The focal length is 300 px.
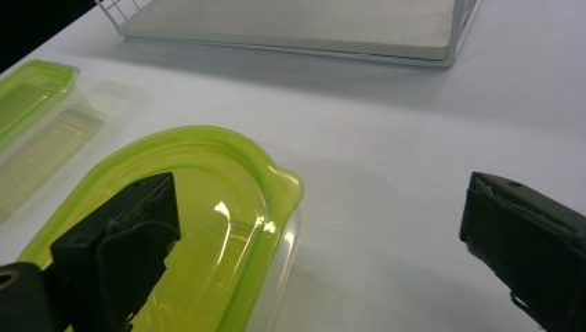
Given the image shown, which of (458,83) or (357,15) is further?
(357,15)

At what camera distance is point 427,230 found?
141 millimetres

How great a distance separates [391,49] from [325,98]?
0.06m

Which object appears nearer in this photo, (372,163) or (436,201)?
(436,201)

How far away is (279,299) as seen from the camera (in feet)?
0.46

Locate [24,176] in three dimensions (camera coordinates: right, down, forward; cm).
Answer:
(-22.0, 0.8, 24.4)

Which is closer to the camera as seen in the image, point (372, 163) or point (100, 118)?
point (372, 163)

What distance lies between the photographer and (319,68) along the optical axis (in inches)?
9.18

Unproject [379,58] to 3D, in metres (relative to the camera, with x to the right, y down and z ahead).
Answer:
(0.063, -0.077, 0.213)

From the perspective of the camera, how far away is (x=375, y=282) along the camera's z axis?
13.5cm

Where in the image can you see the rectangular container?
[28, 97]

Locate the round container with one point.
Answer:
[214, 166]

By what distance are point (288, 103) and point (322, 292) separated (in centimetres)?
13.5

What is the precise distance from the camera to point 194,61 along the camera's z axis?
0.30m

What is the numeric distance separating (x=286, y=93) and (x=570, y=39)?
0.18m

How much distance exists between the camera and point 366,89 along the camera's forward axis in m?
0.21

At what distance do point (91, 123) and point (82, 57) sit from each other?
0.17 meters

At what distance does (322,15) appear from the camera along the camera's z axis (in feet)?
0.82

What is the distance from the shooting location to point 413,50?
0.646 ft
